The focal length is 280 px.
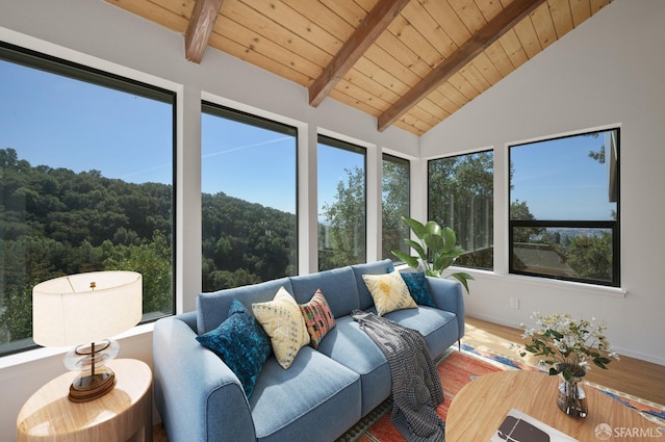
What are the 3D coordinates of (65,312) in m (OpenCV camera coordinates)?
(-1.07, 0.36, 1.13)

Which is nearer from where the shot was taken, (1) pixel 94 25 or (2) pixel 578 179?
(1) pixel 94 25

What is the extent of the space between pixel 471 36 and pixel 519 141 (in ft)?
4.61

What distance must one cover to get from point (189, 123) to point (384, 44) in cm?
183

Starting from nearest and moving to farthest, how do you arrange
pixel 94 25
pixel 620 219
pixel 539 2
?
pixel 94 25
pixel 539 2
pixel 620 219

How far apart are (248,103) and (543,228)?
3.50 meters

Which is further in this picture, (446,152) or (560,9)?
(446,152)

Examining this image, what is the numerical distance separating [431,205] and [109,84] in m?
3.95

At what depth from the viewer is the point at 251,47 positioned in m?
2.24

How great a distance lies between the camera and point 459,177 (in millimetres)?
4085

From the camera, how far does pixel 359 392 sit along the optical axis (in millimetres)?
1616

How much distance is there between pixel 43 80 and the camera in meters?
1.67

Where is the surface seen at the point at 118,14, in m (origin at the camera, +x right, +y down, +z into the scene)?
(-1.33, -1.29, 1.76)

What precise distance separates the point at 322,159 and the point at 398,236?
1710 mm

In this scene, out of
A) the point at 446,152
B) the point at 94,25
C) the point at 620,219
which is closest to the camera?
the point at 94,25

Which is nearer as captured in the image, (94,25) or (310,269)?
(94,25)

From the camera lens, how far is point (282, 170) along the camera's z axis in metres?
2.89

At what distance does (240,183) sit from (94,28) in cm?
133

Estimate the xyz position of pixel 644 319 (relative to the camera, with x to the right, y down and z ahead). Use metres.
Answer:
(2.90, 0.92, 2.65)

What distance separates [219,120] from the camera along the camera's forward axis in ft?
7.98

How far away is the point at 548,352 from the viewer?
131 cm

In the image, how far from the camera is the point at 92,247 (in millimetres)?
1804

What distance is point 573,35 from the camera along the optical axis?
303 cm
